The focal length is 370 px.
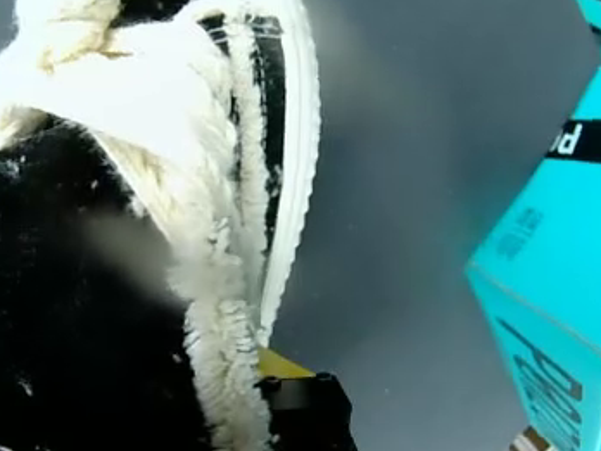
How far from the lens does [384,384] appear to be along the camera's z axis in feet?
0.930

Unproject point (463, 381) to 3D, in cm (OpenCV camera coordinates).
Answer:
(16.7, 15.2, 31.5)

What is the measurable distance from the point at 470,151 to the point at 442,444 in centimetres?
32.5

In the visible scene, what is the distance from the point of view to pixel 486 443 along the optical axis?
1.260 feet

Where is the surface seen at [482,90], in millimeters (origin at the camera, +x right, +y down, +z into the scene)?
(137, -94, 232)

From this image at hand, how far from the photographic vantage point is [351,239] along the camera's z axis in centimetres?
23.4

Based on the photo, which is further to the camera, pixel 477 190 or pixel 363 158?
pixel 477 190

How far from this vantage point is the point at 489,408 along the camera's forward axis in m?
0.351

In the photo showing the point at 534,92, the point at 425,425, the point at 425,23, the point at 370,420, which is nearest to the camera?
the point at 425,23

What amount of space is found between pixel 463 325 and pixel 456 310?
0.072ft

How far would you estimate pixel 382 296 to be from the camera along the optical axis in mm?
254

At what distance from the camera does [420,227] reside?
0.247 m

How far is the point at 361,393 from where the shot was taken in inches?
11.01

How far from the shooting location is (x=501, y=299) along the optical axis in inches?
9.26

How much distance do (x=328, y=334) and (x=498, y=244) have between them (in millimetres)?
143

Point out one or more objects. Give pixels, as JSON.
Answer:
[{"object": "shoe", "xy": [26, 318]}]

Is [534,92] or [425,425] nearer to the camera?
[534,92]

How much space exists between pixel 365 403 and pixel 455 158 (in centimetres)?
20.8
